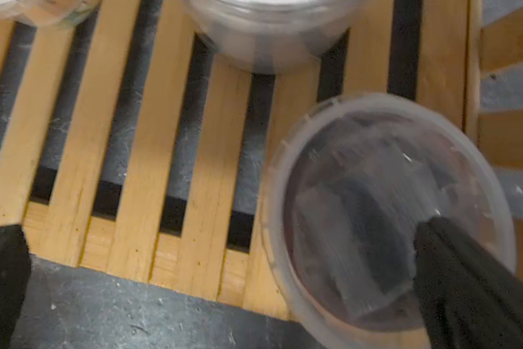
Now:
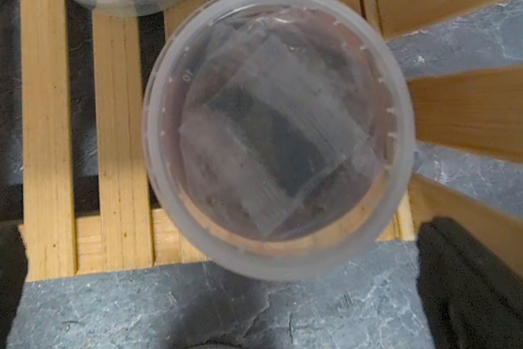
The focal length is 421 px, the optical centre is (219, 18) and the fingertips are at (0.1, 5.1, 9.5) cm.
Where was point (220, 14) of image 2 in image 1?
[352, 111]
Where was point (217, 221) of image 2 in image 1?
[309, 289]
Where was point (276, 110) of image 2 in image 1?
[384, 211]
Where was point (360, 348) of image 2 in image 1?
out of view
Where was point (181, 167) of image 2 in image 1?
[289, 231]
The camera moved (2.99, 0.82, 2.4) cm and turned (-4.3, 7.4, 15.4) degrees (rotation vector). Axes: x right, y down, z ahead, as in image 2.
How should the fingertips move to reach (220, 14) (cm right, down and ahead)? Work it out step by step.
In image 1: (352, 111)
Lens distortion: small
Corrected for the turn = (352, 111) rotated by (4.3, -7.4, -15.4) degrees = (308, 46)
Parallax in x = 308 - 220 = 88 px
Pixels from centre = 308 - 219 = 89 px
Depth = (focal length · move right - pixels from centre · move ahead) / parallax = (421 · 2.99 - 89 · 2.4) / 88 = (1258.79 - 213.6) / 88 = 1045.19 / 88 = 11.9 cm
Right of the camera = (x - centre x) · depth / focal length = (220 - 219) · 11.9 / 421 = 0.0 cm
Down from the camera = (y - centre y) · depth / focal length = (14 - 18) · 11.9 / 421 = -0.1 cm
From the fingertips = (right, down, depth) - fingertips = (0.0, -0.1, 11.9) - (0.1, 5.1, 9.5) = (-0.1, -5.2, 2.4) cm
Between the fingers? no
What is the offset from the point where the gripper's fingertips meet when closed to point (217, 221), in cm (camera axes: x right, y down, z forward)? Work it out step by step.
In image 1: (309, 289)
Lens distortion: small
Corrected for the turn = (309, 289) rotated by (4.3, -7.4, -15.4) degrees = (311, 216)
Parallax in x = 311 - 217 = 94 px
Pixels from centre = 311 - 219 = 92 px
Depth = (focal length · move right - pixels from centre · move ahead) / parallax = (421 · 2.99 - 92 · 2.4) / 94 = (1258.79 - 220.8) / 94 = 1037.99 / 94 = 11.0 cm
Right of the camera ≈ 0.0 cm
Down from the camera ≈ 5.0 cm
From the fingertips = (right, down, depth) - fingertips = (0.0, 5.0, 11.0) - (0.1, 5.1, 9.5) = (-0.1, -0.1, 1.5) cm
Between the fingers? maybe
